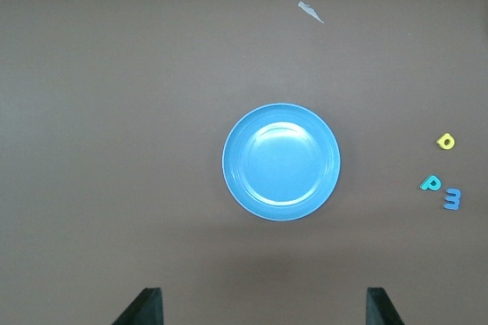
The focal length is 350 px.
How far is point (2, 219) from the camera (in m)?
0.605
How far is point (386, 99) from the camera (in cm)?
59.8
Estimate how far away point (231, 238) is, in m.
0.610
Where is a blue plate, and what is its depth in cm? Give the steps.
Location: (281, 154)
Endpoints: (222, 162), (340, 162)
Size in pixels = 340 − 222 = 118 px
Actual size ≈ 19.7 cm
Depth = focal length × actual size / size in pixels = 350 × 19.7 / 118 = 58.4 cm
